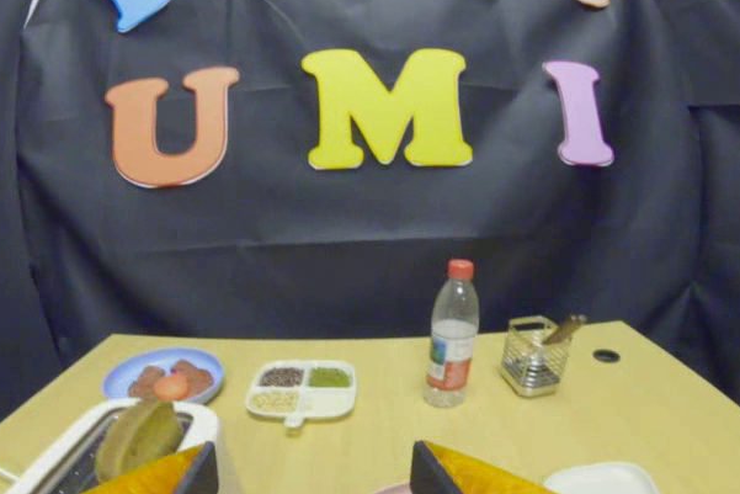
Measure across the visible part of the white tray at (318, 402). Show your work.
True size ≈ 15.6 cm
Opposite edges: (246, 394), (356, 394)
Size in the image = 356 - 246 = 110 px
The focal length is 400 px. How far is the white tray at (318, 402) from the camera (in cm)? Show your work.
Depth = focal length · true size / size in the image = 400 · 15.6 / 110 = 56.7 cm
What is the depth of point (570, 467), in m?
0.347
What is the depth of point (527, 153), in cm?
76.5
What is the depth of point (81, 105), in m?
0.724
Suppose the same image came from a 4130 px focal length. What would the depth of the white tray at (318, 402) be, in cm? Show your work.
Depth = focal length · true size / size in the image = 4130 · 15.6 / 110 = 585.7 cm
